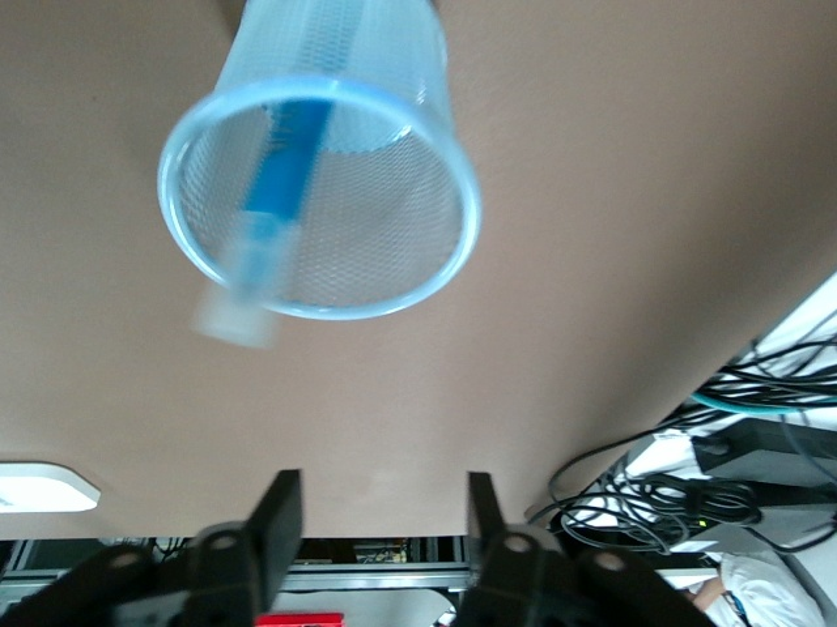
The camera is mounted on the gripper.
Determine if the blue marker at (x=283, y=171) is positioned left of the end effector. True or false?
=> True
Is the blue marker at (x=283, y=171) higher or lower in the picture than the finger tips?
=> Higher
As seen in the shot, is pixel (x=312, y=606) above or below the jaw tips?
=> Below
